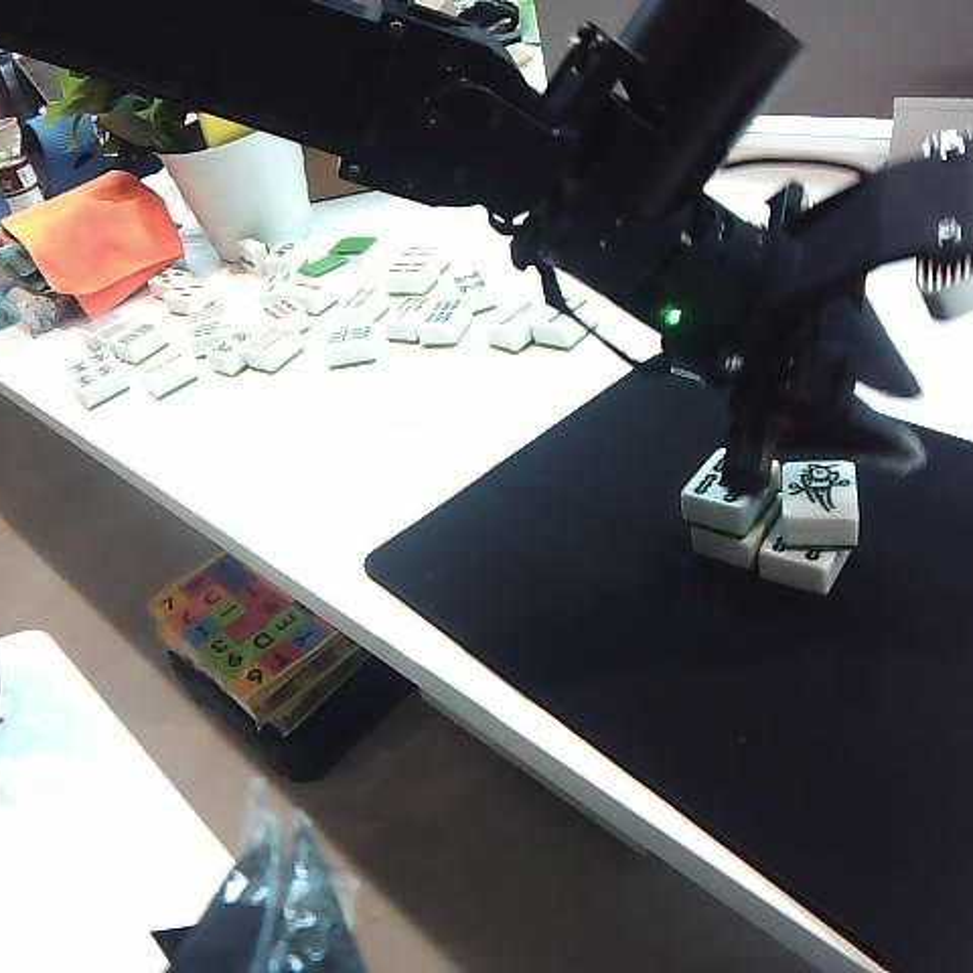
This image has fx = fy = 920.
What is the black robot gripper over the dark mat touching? It is touching a white tile at the top of a small stack.
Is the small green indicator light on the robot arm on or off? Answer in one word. On
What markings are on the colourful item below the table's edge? Letters and numbers
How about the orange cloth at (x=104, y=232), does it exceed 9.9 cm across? yes
